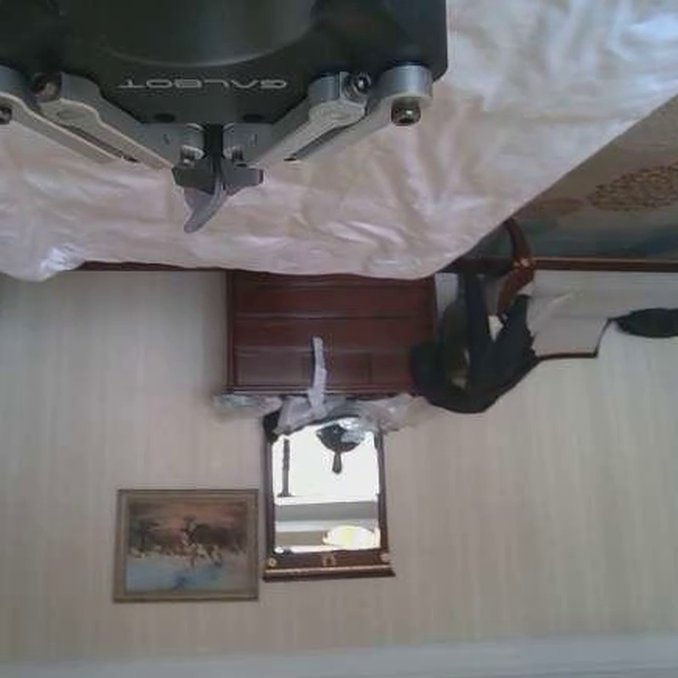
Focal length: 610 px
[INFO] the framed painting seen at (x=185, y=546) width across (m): 0.8
